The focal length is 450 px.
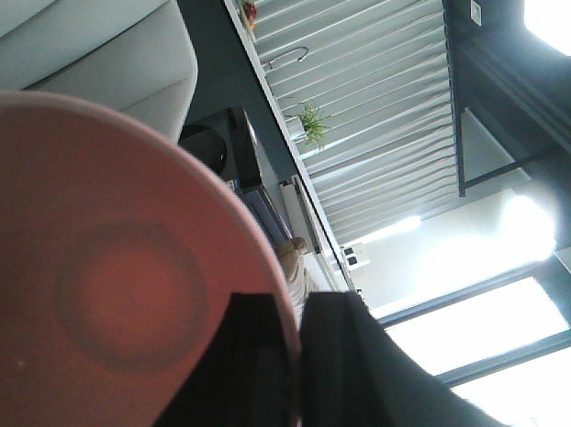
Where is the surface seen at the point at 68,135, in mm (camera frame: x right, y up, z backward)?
(-59, 21, -123)

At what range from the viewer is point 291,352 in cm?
9.4

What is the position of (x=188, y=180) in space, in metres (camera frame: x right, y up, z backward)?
(-0.027, 0.009, -0.127)

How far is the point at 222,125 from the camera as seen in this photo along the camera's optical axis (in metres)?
2.06

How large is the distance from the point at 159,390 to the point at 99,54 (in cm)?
93.1

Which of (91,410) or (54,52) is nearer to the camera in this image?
(91,410)

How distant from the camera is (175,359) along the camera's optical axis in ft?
0.52

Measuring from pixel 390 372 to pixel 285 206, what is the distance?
84.24 inches

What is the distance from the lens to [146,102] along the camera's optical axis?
39.02 inches

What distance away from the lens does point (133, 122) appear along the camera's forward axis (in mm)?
113

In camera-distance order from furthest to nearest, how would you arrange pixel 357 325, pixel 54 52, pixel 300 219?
1. pixel 300 219
2. pixel 54 52
3. pixel 357 325

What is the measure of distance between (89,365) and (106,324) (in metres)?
0.01

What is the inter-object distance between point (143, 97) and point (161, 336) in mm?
922

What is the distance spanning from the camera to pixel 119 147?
12.4 cm

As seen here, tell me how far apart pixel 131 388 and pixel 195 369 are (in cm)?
8.7

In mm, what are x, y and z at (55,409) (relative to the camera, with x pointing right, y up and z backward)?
(-76, -64, -151)

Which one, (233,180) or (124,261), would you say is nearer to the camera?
(124,261)

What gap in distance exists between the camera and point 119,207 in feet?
0.48

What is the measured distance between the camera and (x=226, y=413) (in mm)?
72

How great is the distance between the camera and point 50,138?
12.4 cm

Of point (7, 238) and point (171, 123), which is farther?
point (171, 123)

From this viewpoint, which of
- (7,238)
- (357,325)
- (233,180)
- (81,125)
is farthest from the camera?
(233,180)
